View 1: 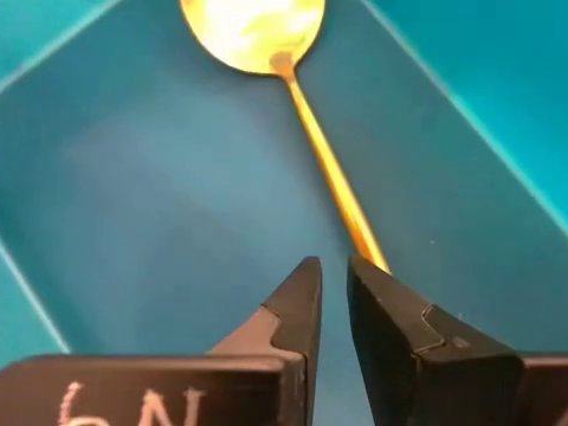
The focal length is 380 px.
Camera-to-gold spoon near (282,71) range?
approximately 5.7 inches

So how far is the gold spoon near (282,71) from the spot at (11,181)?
approximately 4.6 inches

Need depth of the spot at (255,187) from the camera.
approximately 5.7 inches

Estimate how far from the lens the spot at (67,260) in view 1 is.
approximately 6.0 inches

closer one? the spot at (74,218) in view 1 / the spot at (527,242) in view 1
the spot at (527,242) in view 1

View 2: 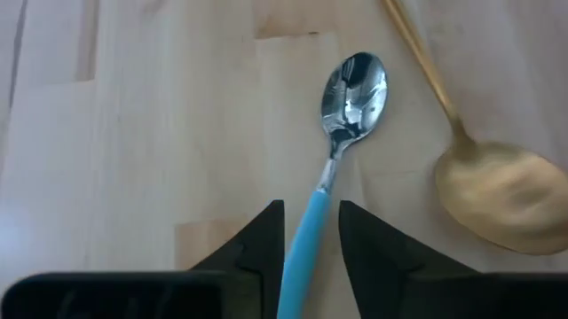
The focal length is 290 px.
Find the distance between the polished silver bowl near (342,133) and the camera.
approximately 5.2 inches

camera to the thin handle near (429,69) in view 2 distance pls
approximately 5.6 inches

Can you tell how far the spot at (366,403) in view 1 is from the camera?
approximately 5.2 inches

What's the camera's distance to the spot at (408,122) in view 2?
approximately 5.4 inches

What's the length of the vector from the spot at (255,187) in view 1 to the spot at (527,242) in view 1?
approximately 3.9 inches

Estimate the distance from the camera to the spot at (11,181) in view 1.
approximately 6.3 inches

